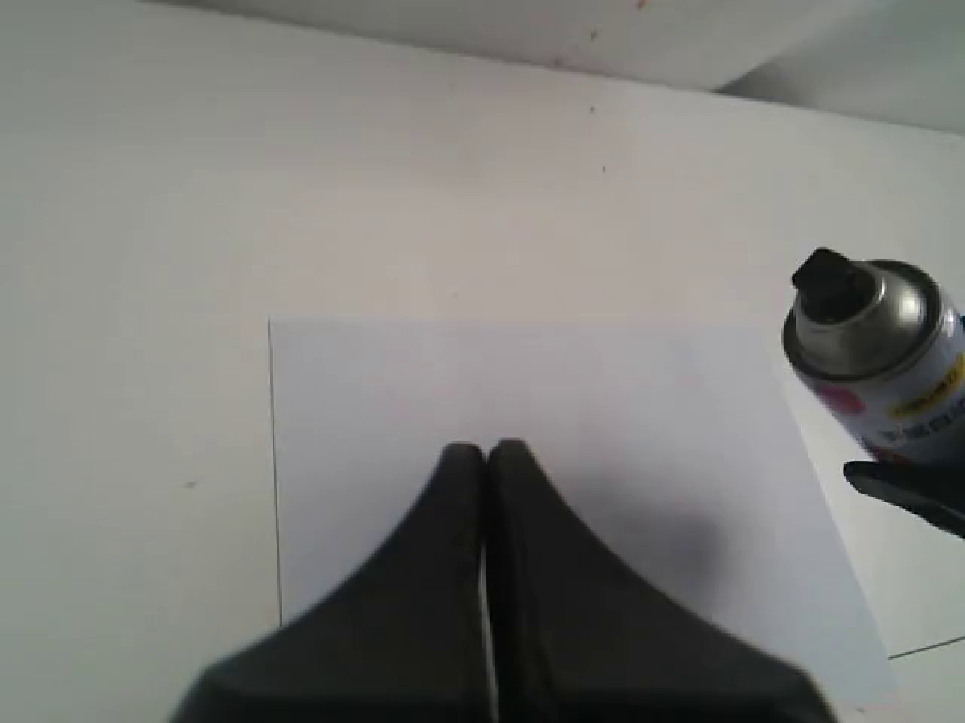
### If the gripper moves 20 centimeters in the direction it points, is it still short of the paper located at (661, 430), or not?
yep

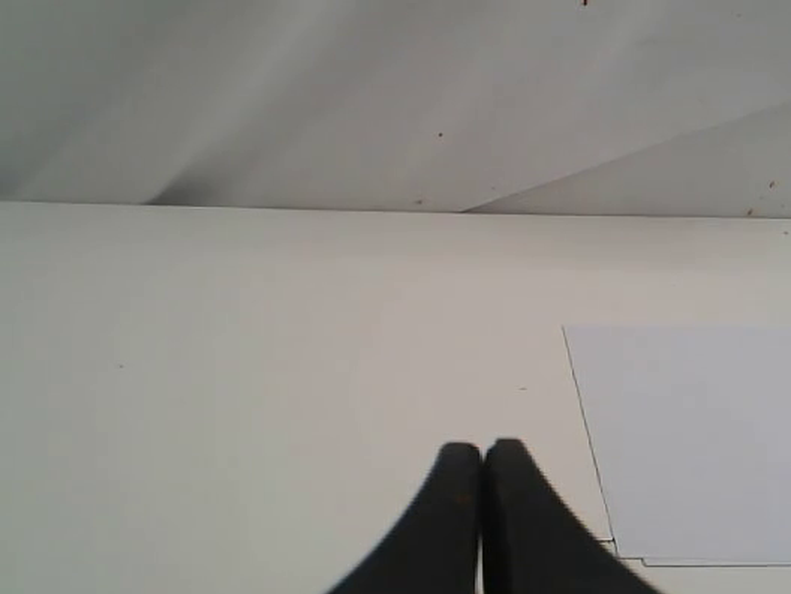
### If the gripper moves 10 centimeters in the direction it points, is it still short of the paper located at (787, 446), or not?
yep

